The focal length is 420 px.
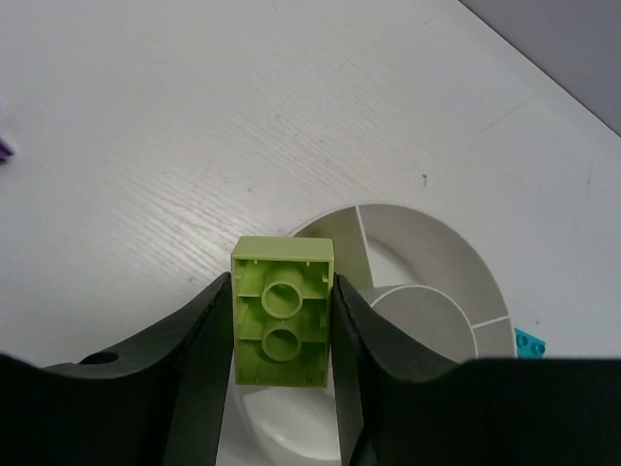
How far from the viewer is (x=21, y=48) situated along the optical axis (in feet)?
0.859

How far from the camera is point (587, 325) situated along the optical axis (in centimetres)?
36.0

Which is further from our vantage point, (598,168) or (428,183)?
(598,168)

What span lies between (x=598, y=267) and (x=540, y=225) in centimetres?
7.0

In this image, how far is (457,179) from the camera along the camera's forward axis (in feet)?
1.133

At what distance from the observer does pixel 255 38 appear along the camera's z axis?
312mm

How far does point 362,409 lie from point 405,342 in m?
0.022

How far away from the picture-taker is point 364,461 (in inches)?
2.99

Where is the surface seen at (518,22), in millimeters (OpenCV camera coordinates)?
(182, -184, 367)

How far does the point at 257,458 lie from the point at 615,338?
32.3 cm

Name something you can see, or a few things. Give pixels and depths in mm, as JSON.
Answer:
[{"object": "round white divided dish", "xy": [439, 244], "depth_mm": 227}, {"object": "cyan brick", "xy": [526, 345], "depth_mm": 312}, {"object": "lime brick", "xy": [282, 312], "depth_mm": 137}]

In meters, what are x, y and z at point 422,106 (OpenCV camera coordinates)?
(0.093, -0.104, 0.347)

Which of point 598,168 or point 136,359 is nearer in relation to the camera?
point 136,359

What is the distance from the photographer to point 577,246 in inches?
14.64

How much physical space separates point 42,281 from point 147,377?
0.227 metres

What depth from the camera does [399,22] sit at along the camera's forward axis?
0.354 metres

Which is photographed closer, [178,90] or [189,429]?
[189,429]

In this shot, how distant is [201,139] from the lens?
287 millimetres
